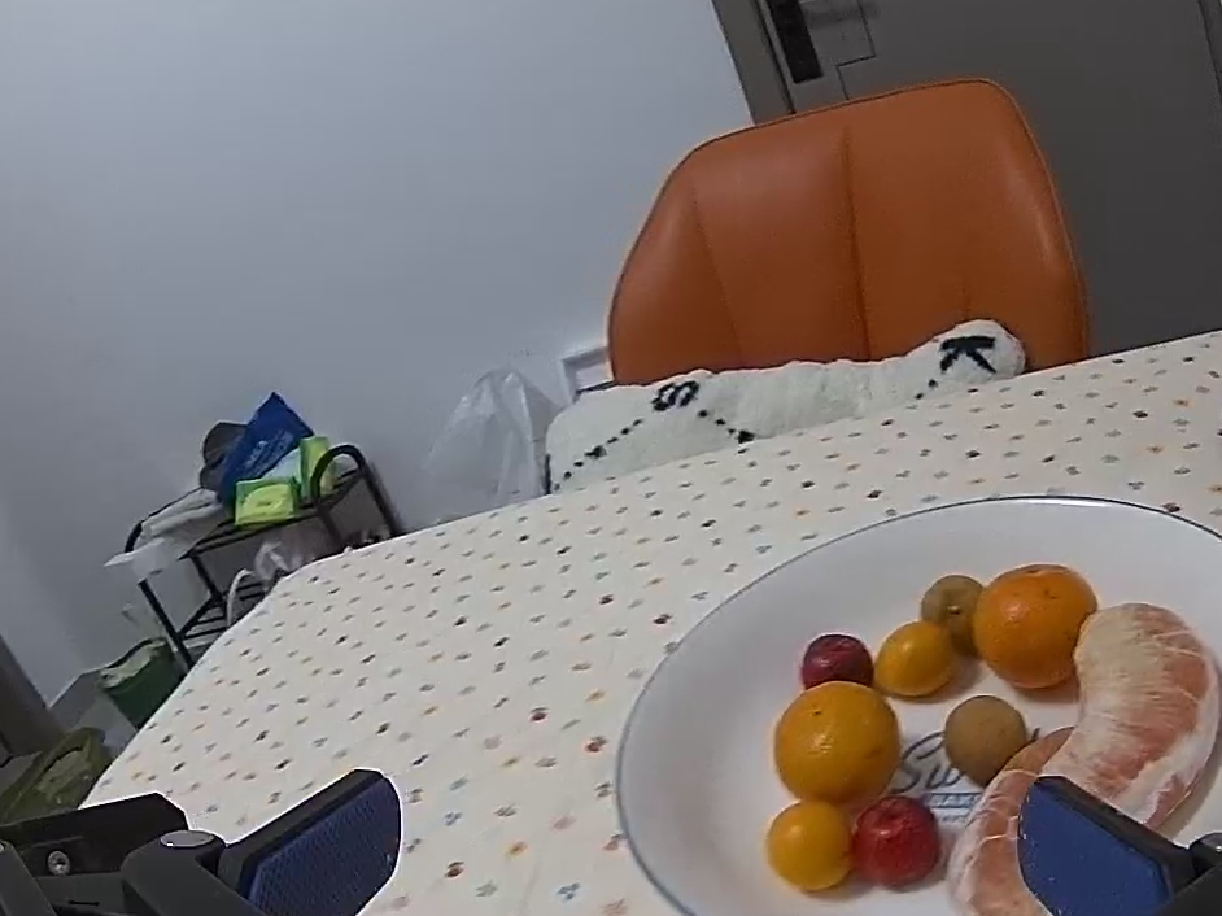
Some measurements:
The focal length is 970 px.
the small red fruit seen at (895, 849) how wide
A. 0.7 centimetres
B. 0.4 centimetres
C. 2.4 centimetres
D. 1.3 centimetres
Answer:
C
How far is the white plate seen at (701, 790) to the brown fruit seen at (982, 732)?
A. 5.0 centimetres
B. 2.8 centimetres
C. 8.8 centimetres
Answer:
C
Say the depth of the white plate.
A. 18.3 centimetres
B. 29.6 centimetres
Answer:
B
